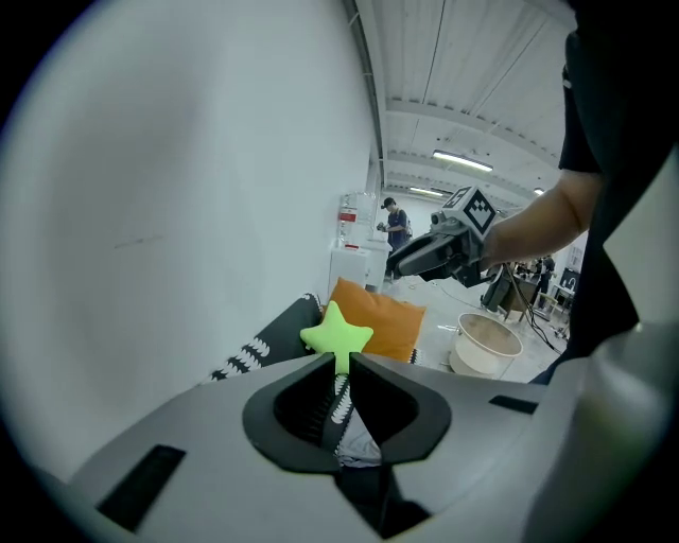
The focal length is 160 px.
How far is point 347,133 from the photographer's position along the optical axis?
42.68 inches

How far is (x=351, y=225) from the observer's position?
1.283m

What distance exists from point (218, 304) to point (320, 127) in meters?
0.952

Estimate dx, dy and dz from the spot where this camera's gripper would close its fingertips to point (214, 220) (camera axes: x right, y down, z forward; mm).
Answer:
(-304, -184, 210)

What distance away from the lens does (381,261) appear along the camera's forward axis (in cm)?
250.4

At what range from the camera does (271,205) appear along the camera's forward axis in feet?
1.666

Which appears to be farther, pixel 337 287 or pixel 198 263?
pixel 337 287

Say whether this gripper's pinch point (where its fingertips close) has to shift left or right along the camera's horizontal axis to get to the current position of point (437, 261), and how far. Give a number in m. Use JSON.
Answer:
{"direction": "right", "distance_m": 0.148}

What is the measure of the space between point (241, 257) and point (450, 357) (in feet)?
5.757

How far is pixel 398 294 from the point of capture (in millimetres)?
2851

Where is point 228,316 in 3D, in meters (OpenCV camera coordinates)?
(-0.320, 0.125, 0.410)

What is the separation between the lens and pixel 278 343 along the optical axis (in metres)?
0.585

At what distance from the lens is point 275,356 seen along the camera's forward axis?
0.542 meters

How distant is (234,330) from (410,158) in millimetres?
5182

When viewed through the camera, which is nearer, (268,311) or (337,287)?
(268,311)

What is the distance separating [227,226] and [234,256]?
0.087m

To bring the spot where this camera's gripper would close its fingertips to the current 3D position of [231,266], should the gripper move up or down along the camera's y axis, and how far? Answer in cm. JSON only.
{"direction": "up", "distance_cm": 7.4}

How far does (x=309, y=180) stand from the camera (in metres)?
0.718

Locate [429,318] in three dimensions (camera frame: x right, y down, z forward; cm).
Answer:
(134.0, 65.5, 211.6)

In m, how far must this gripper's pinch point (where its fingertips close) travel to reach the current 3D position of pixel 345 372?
0.693

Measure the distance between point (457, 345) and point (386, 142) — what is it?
4.052 meters

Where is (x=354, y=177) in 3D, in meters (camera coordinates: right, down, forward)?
(0.192, -1.076, 1.617)

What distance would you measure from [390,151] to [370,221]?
156.83 inches

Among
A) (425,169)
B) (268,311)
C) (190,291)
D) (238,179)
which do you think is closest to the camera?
(190,291)

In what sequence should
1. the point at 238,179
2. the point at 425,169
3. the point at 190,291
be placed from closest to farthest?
the point at 190,291, the point at 238,179, the point at 425,169

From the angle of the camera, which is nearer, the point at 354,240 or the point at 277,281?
the point at 277,281

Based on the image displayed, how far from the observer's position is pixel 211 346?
0.352 metres
